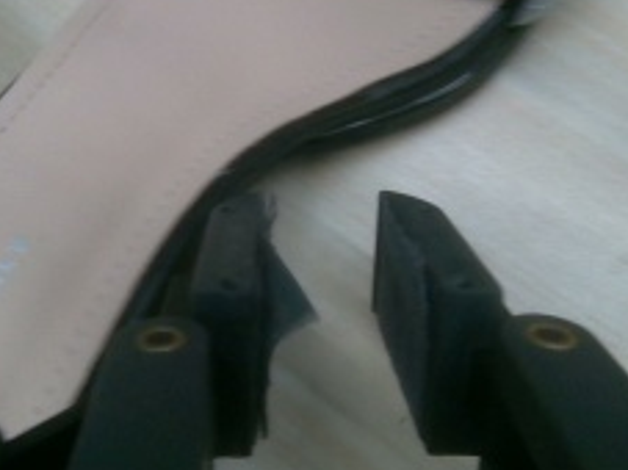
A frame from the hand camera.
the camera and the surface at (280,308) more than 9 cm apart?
Yes.
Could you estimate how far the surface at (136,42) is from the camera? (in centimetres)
13.5
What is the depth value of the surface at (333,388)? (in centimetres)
12.5
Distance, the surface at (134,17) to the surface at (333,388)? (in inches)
3.8
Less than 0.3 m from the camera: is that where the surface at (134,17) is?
Yes.
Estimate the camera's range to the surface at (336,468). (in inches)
4.9
